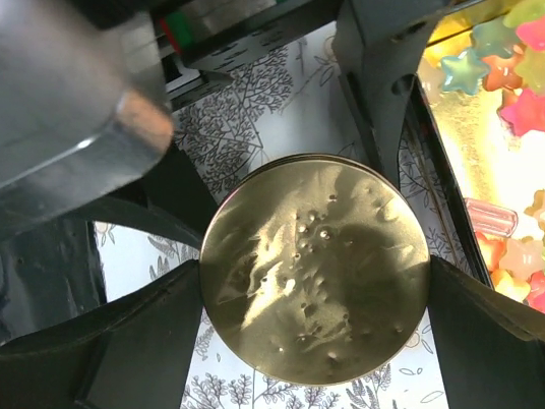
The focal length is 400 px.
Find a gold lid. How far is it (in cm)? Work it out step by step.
Position in the image: (314, 256)
Edge pixels: (314, 155), (314, 385)
Size in the image = 385 - 155 = 230 px
Actual size ≈ 8.1 cm
Depth = focal length × actual size / size in the image = 400 × 8.1 / 230 = 14.1 cm
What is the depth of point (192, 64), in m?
0.089
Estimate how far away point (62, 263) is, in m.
0.226
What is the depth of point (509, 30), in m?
0.168
